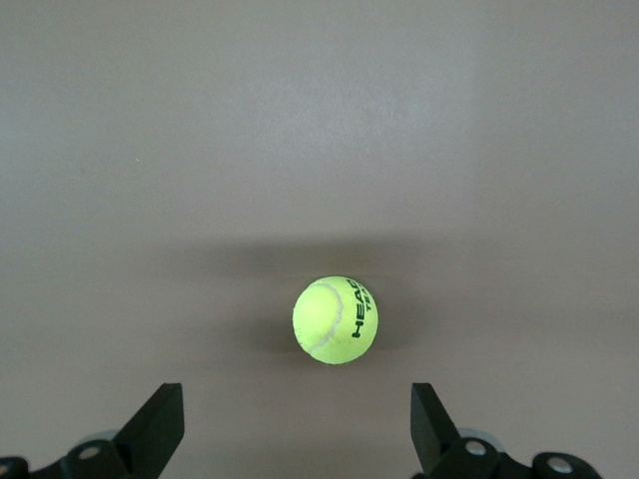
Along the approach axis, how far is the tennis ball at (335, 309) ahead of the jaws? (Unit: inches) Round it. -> 4
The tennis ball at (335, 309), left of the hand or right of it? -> right
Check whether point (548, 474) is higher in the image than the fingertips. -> no
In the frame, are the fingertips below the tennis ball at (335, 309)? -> yes
